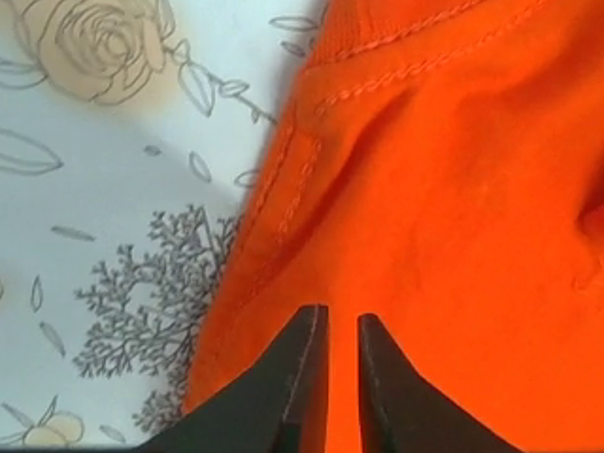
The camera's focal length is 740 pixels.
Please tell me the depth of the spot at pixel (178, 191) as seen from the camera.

0.171 metres

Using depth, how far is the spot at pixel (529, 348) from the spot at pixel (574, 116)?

0.068 metres

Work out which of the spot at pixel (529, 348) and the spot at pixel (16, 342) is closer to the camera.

the spot at pixel (16, 342)

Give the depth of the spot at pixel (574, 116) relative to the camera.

0.177 metres

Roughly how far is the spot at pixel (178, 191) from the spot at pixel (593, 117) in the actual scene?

0.102 metres

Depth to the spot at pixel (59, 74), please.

0.157 metres

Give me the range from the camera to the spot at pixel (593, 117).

0.180 metres

